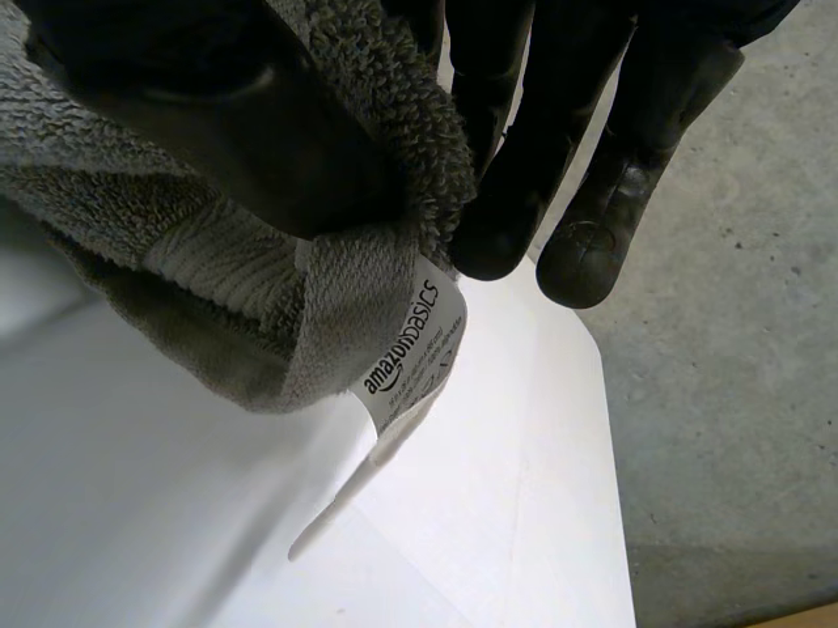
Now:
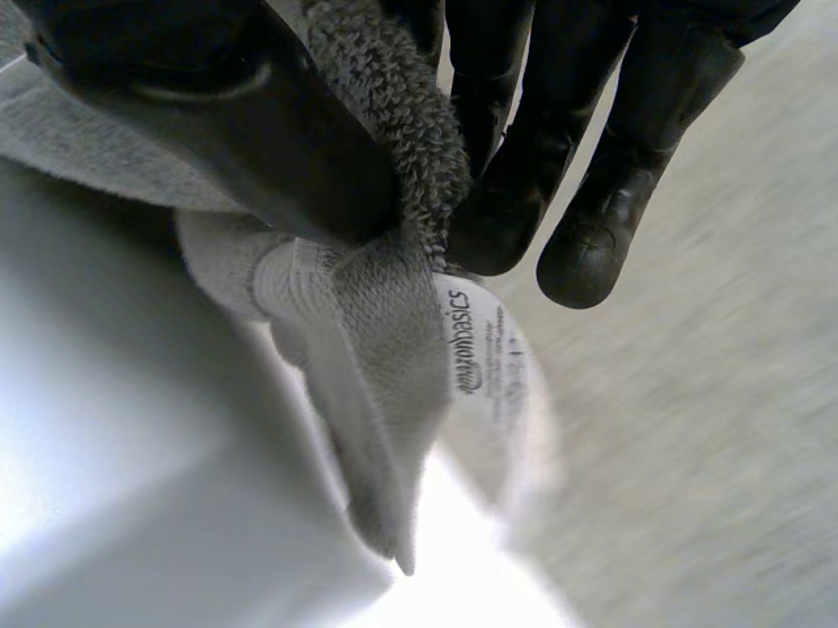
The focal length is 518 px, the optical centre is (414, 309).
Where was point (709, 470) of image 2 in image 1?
[694, 166]
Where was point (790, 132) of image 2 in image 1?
out of view
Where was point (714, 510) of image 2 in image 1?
[694, 202]
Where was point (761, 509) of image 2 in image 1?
[734, 197]
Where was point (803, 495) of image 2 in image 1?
[770, 180]
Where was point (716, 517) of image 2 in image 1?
[696, 208]
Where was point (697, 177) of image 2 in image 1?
out of view
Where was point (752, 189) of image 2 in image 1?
out of view
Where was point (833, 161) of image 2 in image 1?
out of view
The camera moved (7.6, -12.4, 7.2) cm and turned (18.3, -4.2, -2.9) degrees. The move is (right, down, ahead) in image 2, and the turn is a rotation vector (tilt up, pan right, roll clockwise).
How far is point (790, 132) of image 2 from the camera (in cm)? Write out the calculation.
Same point in image 1: out of view, so can't triangulate
Estimated depth: about 48.9 cm
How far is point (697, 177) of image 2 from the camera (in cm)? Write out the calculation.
Same point in image 1: out of view, so can't triangulate
Estimated depth: about 51.9 cm
